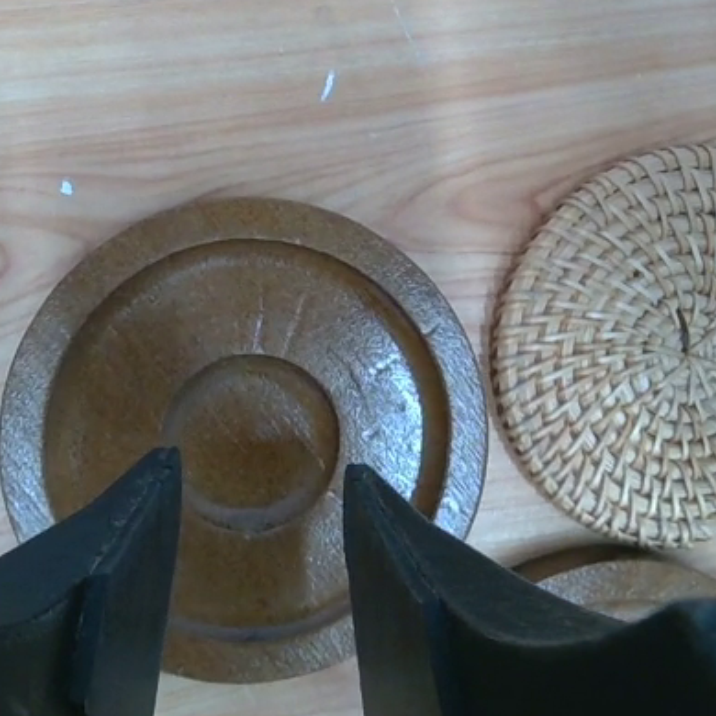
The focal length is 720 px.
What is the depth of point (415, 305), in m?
0.17
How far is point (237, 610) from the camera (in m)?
0.17
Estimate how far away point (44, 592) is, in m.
0.08
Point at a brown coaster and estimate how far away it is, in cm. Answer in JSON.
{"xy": [254, 335], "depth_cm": 16.2}
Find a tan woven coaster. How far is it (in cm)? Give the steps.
Location: (645, 413)
Edge pixels: (666, 149), (666, 546)
Span in pixels = 546 - 149 = 397 px
Actual span ≈ 10.0 cm
Distance = focal length · actual span / span in pixels = 720 · 10.0 / 397 = 18.1 cm
